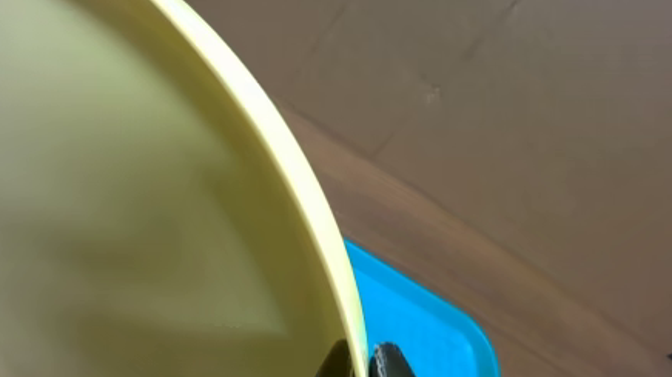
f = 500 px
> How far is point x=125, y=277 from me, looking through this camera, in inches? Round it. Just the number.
5
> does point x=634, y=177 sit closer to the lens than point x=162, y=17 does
No
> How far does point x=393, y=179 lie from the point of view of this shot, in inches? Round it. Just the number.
27
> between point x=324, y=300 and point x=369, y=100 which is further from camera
point x=369, y=100
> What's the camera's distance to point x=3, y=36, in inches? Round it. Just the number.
4
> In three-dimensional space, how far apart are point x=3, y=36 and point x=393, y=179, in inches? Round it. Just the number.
23
